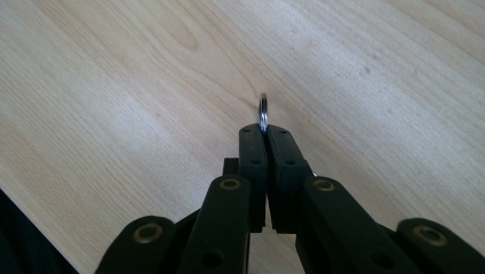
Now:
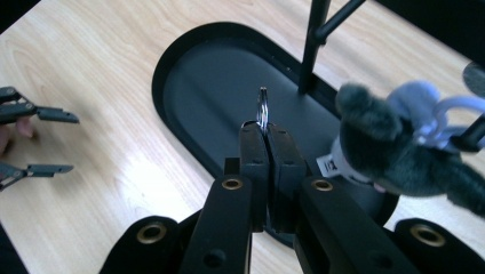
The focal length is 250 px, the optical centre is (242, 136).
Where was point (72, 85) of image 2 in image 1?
out of view
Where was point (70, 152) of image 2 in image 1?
out of view
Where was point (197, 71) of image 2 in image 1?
out of view
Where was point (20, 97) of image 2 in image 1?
out of view
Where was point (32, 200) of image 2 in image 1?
out of view
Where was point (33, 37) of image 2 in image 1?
out of view
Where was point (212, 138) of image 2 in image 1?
out of view
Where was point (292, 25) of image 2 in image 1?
out of view
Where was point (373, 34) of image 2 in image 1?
out of view
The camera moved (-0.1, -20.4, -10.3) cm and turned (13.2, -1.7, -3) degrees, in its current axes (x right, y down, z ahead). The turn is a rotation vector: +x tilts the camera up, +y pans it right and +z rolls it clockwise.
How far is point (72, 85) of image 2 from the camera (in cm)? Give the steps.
Match in image 1: out of view, so can't triangulate
Estimated depth ≈ 34.2 cm
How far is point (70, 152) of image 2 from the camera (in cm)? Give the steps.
Match in image 1: out of view, so can't triangulate
Estimated depth ≈ 31.5 cm
